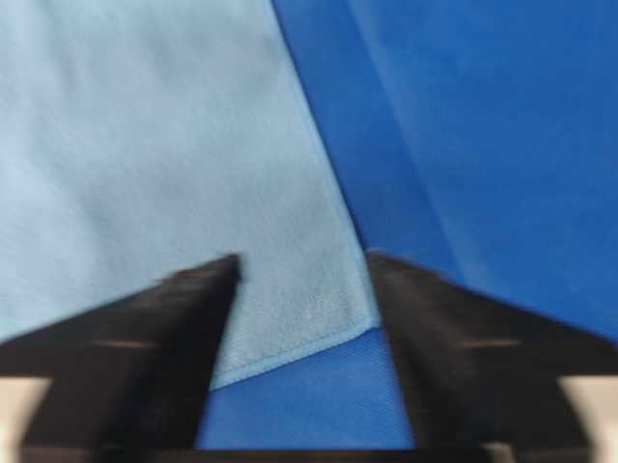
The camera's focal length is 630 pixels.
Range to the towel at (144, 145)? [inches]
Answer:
About 11.4 in
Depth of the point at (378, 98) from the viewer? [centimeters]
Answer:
About 30.4 cm
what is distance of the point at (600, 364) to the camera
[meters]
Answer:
About 0.079 m
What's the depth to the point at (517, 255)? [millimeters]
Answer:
About 277 mm
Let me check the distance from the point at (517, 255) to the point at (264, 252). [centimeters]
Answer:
About 11.1 cm
